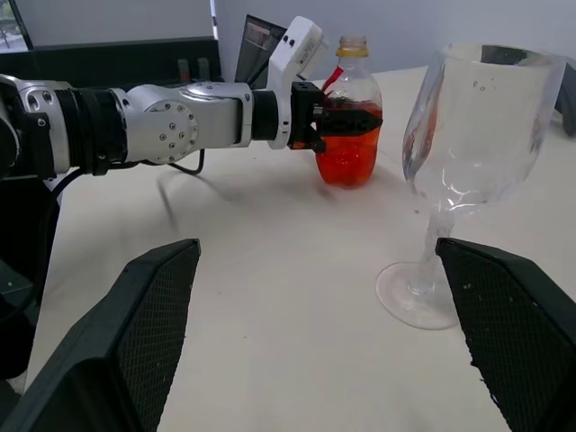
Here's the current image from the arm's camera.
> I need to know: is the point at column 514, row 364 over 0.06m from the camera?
Yes.
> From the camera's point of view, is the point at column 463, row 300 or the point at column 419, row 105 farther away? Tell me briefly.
The point at column 419, row 105, by depth.
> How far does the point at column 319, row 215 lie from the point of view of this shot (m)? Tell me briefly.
I'd say 0.377m.
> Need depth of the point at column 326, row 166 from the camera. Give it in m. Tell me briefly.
0.409m, roughly.
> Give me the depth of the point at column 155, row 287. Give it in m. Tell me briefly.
Roughly 0.072m.
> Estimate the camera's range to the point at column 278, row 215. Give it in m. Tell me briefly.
Close to 0.377m.
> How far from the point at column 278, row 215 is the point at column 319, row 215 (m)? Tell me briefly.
Just about 0.043m.
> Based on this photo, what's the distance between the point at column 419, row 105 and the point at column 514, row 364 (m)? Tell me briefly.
Around 0.160m, point to point.
